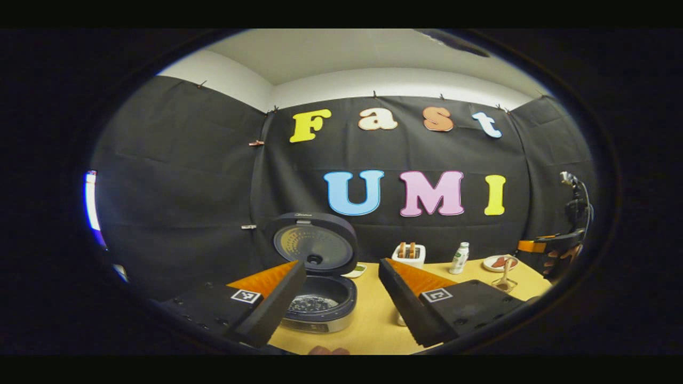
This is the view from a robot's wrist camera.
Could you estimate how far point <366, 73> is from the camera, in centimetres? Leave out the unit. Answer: 106.7
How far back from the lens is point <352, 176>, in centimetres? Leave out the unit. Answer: 96.6
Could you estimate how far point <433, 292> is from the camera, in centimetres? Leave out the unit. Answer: 7.1
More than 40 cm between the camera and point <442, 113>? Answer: yes
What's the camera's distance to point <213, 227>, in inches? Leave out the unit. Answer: 31.7
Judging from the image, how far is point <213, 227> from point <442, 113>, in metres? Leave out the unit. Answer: 1.660
